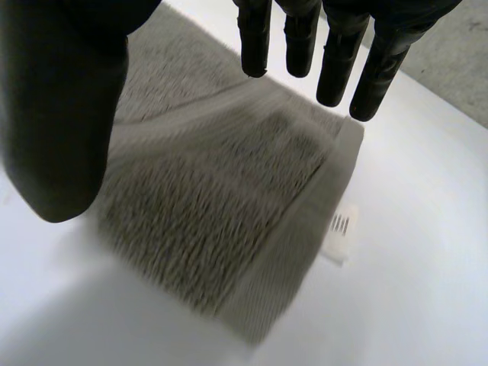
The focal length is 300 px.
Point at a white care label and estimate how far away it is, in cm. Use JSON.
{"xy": [339, 238], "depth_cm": 17.6}
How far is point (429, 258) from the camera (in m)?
0.195
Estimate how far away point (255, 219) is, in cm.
16.4
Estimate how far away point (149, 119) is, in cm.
18.6
